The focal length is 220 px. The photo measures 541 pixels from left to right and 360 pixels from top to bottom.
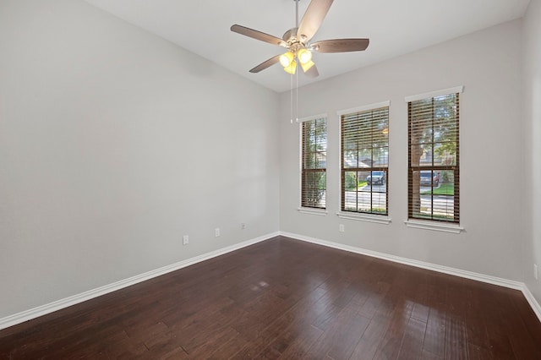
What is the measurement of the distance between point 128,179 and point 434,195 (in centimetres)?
390

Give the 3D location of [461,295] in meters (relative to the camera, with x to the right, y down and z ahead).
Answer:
(2.02, 1.22, 2.35)

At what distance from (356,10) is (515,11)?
1.67 meters

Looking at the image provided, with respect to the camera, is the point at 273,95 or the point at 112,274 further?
the point at 273,95

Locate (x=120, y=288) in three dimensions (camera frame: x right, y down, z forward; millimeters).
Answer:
(-1685, 1220, 2496)

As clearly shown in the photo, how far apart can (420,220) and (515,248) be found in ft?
3.00

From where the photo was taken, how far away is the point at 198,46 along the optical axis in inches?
120

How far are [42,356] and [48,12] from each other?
2.86 m

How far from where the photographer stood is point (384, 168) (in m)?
3.44

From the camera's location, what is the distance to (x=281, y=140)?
473 cm

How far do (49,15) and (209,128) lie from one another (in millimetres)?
1904

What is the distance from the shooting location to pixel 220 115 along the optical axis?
11.7 ft

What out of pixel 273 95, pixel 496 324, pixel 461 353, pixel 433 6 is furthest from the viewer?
pixel 273 95

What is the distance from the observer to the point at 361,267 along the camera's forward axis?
10.1 feet

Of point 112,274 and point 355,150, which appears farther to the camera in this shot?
point 355,150

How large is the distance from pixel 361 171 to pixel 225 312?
287 cm

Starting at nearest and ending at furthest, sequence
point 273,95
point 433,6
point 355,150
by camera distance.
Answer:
1. point 433,6
2. point 355,150
3. point 273,95

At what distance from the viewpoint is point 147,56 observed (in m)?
2.73

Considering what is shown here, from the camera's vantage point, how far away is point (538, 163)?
6.57 ft

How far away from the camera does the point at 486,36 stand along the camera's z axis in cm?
261

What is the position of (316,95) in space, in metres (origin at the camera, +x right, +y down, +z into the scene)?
(0.86, -1.57, 4.14)

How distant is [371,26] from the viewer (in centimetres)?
259

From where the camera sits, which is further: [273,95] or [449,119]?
[273,95]
